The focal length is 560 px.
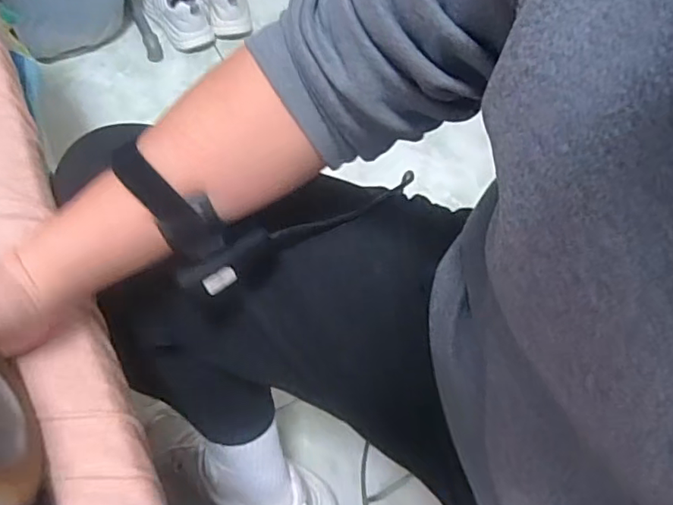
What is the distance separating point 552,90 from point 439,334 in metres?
0.230

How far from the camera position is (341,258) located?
1.436ft

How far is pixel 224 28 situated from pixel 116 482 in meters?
1.047

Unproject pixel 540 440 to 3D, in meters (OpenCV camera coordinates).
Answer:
(0.082, 0.075, 0.247)

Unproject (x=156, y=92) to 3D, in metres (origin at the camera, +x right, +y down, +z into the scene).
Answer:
(-0.365, -0.324, 1.078)

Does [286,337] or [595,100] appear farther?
[286,337]

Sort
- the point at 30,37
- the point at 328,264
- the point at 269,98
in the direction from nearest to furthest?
the point at 269,98 → the point at 328,264 → the point at 30,37

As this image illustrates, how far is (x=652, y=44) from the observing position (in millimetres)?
166

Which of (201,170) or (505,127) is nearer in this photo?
(505,127)

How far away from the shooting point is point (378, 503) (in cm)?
77.2

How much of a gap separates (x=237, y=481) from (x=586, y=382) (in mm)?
516

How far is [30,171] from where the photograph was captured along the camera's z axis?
42.4cm

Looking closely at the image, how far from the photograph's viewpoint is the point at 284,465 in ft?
2.134

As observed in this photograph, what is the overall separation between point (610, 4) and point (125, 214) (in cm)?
26.4

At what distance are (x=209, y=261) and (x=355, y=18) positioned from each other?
0.187m

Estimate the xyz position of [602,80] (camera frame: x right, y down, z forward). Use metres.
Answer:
(0.077, -0.051, 0.169)

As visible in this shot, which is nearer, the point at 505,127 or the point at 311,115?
the point at 505,127

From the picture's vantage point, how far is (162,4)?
3.731ft

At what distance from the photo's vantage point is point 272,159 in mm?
335

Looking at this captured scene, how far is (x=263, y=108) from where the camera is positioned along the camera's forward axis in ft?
1.050

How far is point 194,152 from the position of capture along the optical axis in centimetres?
32.3

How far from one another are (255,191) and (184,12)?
92.1cm

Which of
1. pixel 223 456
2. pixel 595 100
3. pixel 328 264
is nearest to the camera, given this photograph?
pixel 595 100
